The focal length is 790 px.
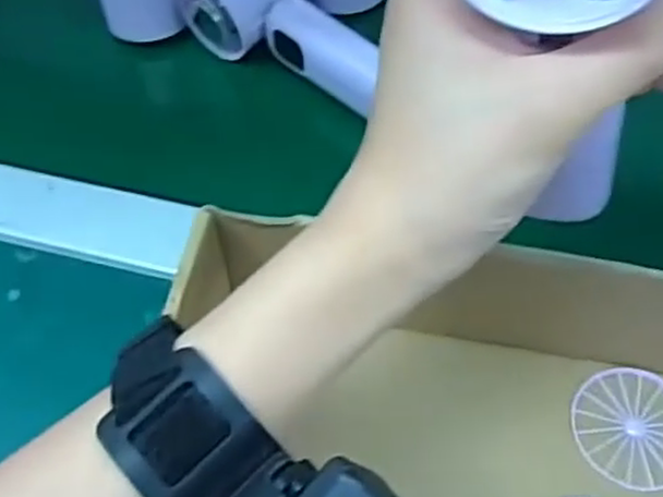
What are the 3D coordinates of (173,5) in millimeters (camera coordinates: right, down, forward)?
(-93, -144, 458)

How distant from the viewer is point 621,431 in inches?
13.34

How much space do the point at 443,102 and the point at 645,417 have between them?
0.650ft

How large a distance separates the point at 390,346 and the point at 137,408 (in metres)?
0.17

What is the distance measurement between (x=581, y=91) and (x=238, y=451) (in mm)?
130

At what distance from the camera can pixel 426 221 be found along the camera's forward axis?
21.6cm

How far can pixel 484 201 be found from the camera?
211mm

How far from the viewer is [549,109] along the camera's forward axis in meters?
0.20

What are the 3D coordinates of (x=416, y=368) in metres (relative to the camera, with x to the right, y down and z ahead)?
(0.039, 0.055, 0.371)

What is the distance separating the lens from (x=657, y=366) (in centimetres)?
36.0

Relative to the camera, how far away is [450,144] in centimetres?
21.2

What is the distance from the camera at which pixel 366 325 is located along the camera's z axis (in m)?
0.23

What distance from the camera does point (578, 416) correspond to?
1.123 ft

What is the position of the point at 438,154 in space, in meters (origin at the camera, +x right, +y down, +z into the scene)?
(0.029, -0.026, 0.213)

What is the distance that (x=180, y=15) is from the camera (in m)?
0.46
